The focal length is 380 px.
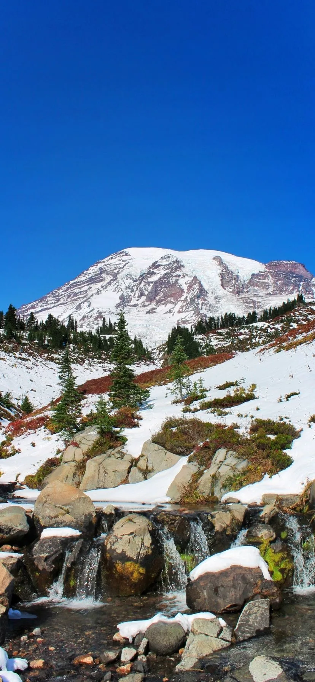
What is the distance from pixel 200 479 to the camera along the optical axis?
1463 centimetres

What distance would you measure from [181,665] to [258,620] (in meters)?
2.01

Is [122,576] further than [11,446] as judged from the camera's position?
No

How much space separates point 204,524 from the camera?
36.6ft

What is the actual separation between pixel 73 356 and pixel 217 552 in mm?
66983

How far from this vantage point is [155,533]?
1063cm

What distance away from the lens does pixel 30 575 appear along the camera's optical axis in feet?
33.7

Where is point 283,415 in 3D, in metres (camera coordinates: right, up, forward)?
(5.90, -3.45, 17.67)

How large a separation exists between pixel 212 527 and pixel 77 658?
5.17 metres

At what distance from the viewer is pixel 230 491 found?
13.6m

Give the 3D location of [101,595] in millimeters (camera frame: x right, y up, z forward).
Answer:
(-1453, -6587, 9805)

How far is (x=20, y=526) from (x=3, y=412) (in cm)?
2395

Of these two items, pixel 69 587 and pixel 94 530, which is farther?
pixel 94 530

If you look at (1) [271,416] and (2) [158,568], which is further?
(1) [271,416]

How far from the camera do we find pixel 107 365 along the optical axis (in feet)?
251

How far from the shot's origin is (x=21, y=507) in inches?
494

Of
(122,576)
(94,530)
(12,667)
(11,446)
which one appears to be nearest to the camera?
(12,667)

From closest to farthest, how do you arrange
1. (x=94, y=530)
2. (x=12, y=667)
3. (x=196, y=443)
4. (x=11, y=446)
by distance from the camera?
(x=12, y=667)
(x=94, y=530)
(x=196, y=443)
(x=11, y=446)

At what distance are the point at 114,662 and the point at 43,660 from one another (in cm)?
129

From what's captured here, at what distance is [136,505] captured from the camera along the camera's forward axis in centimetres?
1378

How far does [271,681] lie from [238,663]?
742 millimetres

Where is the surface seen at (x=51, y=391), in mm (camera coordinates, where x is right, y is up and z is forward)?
(-13264, -6333, 47562)

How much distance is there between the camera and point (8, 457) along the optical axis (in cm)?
2270
